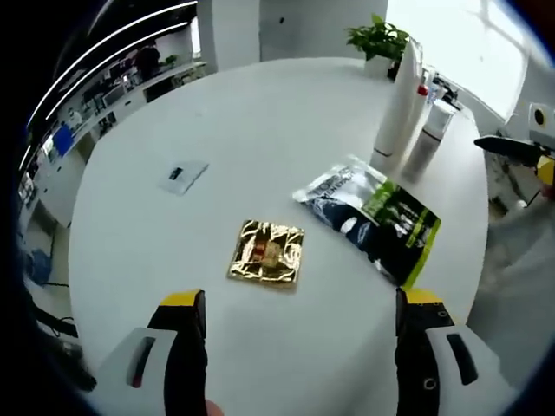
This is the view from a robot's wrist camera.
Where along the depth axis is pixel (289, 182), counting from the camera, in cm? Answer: Looks like 21.7 centimeters.
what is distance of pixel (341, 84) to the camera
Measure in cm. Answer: Roughly 48.4 centimeters from the viewpoint.
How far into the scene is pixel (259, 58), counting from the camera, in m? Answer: Roughly 2.015 meters from the viewpoint.
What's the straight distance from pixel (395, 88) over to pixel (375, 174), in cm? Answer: They're about 11.7 centimeters apart.
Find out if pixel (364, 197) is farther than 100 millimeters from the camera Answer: Yes.
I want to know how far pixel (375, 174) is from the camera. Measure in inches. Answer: I'd say 8.8 inches.
